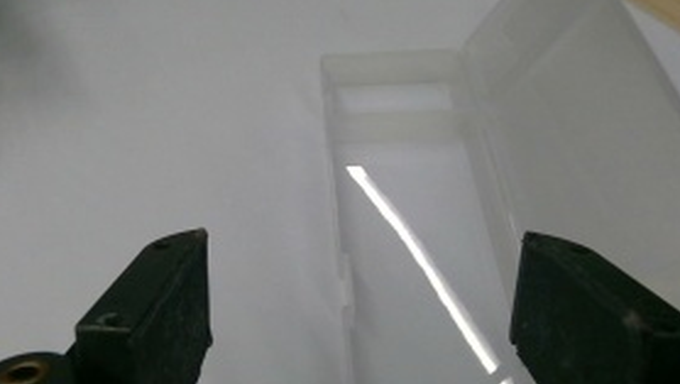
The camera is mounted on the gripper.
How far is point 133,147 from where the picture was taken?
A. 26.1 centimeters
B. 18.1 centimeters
A. 26.1 centimeters
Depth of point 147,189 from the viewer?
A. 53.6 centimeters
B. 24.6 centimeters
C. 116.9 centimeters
B. 24.6 centimeters
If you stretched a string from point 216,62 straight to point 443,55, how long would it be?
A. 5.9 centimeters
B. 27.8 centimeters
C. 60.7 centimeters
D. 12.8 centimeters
D. 12.8 centimeters
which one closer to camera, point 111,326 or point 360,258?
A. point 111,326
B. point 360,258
A. point 111,326
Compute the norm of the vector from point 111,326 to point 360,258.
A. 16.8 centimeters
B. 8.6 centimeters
A. 16.8 centimeters
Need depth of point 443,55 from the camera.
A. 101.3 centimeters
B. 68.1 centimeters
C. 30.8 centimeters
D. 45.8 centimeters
C. 30.8 centimeters
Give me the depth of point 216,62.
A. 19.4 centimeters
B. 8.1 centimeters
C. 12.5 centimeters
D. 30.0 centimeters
D. 30.0 centimeters
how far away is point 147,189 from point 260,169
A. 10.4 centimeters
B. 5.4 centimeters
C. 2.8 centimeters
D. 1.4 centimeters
B. 5.4 centimeters
